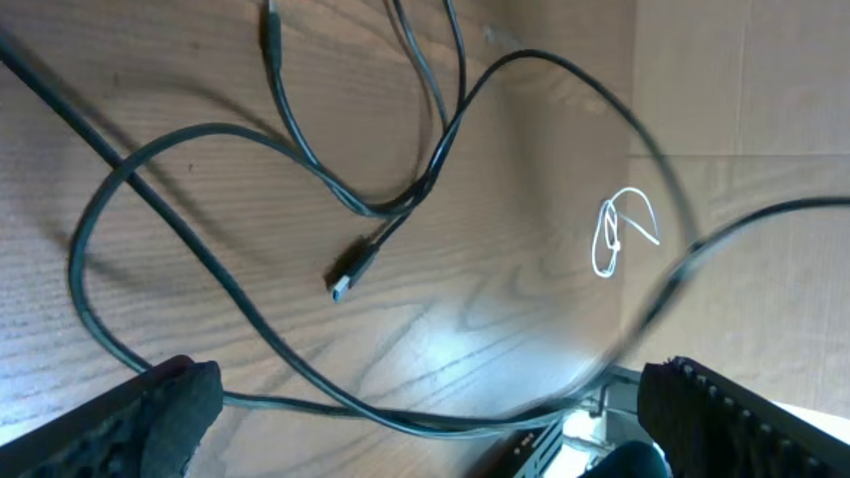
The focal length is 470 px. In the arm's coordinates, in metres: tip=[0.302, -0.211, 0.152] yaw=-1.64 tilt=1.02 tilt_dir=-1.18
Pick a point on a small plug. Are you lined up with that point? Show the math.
Small plug: pixel (351, 265)
Going straight down, the gripper lands at: (94, 283)
Error right in the picture ≈ 0.140 m
Error up in the picture ≈ -0.011 m (measured in the arm's xy plane; from this camera angle, the point appears above the landing spot)
Picture right, in the arm's axes = (cos(yaw), sin(yaw)) = (cos(-1.64), sin(-1.64)) = (-0.069, -0.998)
Picture up, in the arm's axes = (-sin(yaw), cos(yaw)) = (0.998, -0.069)
Move = error right × picture right + error up × picture up = 0.140 × (-0.069, -0.998) + (-0.011) × (0.998, -0.069) = (-0.021, -0.139) m
Target = tip + move = (0.302, -0.211) + (-0.021, -0.139) = (0.281, -0.350) m
Distance to move = √((-0.021)² + (-0.139)²) = 0.141 m
Lined up (within 0.02 m)? 0.141 ≥ 0.02, so no
